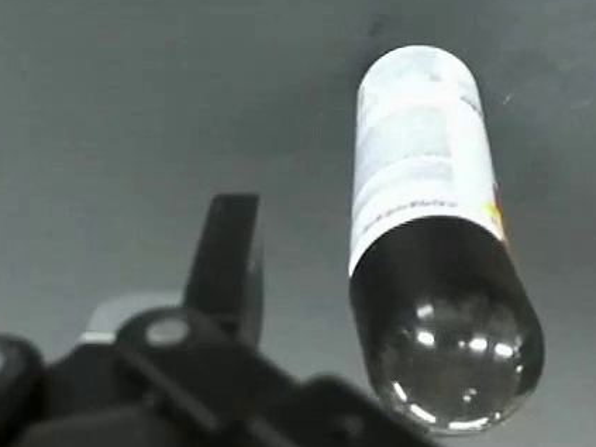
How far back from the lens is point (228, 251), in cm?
13.7

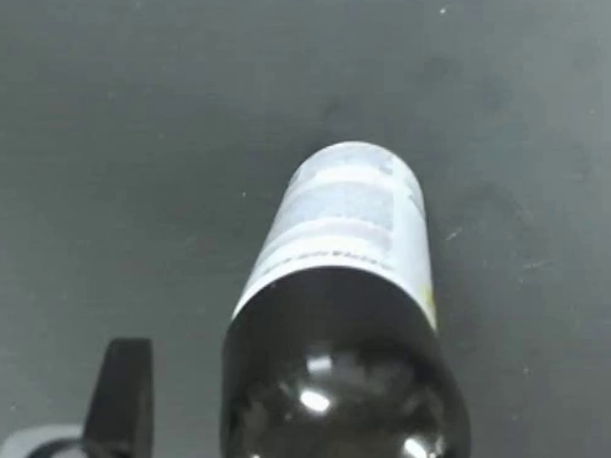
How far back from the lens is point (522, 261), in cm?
35.8

